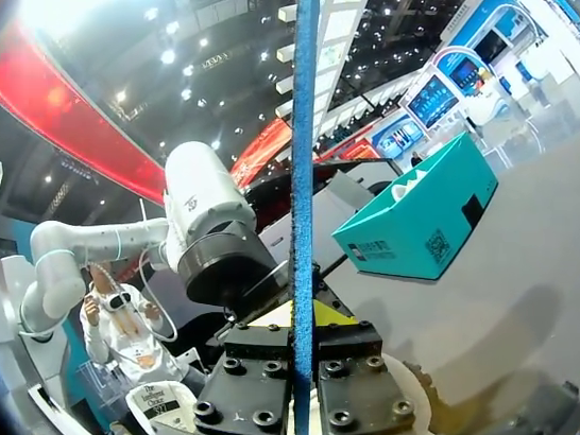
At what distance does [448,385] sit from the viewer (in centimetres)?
11.7

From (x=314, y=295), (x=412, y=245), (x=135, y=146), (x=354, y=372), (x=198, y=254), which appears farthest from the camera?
(x=135, y=146)

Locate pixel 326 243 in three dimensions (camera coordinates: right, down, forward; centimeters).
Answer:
(43.1, 30.6, 262.6)

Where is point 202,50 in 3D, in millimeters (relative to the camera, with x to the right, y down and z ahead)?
(-2117, -3904, 3906)

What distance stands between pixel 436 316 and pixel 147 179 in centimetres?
675.9

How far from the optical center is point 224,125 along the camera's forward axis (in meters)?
6.159

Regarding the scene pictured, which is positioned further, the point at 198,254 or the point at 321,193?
the point at 321,193

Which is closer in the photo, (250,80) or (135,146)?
(135,146)

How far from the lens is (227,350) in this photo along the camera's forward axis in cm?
7.1

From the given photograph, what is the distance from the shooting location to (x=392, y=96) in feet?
23.636

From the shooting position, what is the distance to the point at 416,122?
20.489 ft

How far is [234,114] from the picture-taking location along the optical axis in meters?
6.038

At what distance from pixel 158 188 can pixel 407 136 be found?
804.4 centimetres

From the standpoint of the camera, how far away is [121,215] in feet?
18.637

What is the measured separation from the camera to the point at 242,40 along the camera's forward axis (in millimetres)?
4197

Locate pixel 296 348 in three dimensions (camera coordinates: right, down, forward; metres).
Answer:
(0.002, 0.048, 0.073)

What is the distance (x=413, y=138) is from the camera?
640.9cm

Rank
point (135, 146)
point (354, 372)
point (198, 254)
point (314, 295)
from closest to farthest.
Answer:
point (354, 372) < point (198, 254) < point (314, 295) < point (135, 146)

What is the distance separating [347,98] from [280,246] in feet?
22.731

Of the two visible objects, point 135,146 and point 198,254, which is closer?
point 198,254

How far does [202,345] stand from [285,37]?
6761 millimetres

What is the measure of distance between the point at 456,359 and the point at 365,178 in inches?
112.60

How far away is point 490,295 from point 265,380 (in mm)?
255
